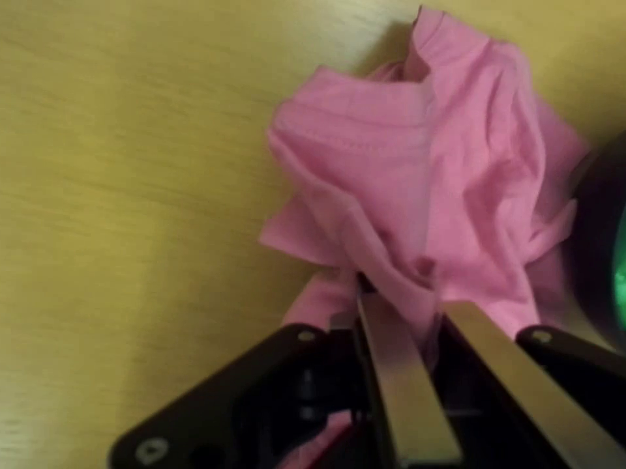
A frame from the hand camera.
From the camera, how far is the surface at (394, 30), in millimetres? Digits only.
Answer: 254
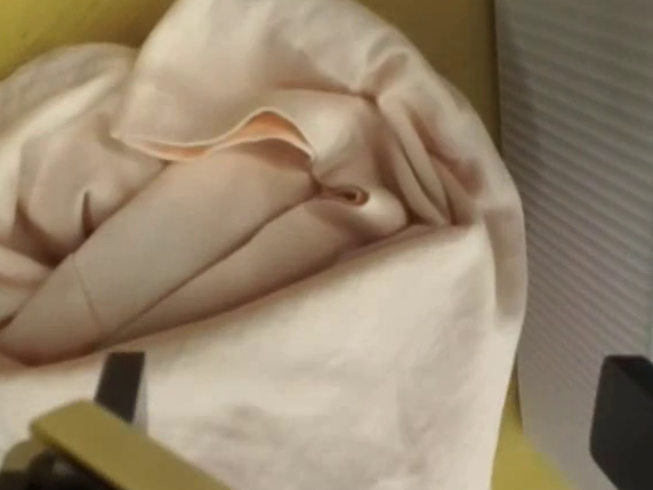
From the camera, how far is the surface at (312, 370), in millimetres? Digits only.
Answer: 238
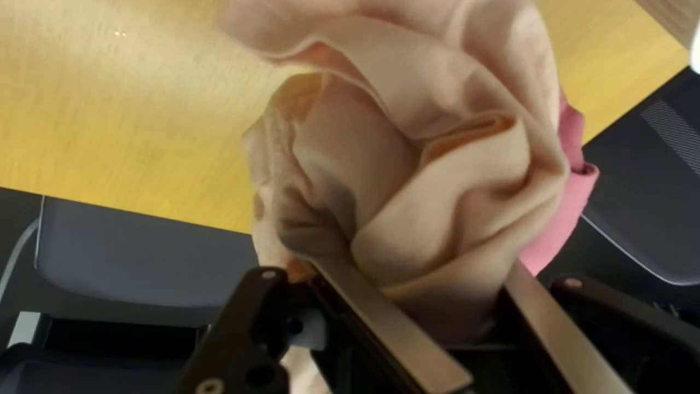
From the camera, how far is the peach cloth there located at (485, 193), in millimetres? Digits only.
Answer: 113
